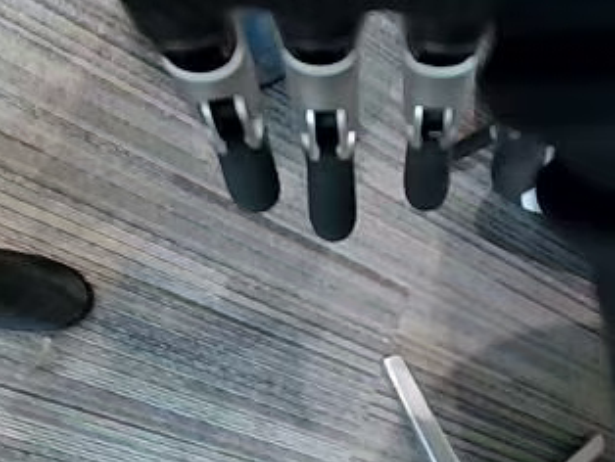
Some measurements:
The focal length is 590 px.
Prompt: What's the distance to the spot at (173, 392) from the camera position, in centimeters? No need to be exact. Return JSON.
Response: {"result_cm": 56}

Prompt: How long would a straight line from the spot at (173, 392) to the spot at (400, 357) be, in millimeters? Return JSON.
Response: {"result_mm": 238}

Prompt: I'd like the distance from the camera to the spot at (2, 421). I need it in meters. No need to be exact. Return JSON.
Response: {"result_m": 0.52}

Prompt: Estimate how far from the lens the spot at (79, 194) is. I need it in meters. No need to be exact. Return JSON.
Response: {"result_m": 0.57}

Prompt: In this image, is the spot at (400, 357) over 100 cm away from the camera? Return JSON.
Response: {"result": false}

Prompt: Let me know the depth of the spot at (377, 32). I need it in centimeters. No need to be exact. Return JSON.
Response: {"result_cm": 69}

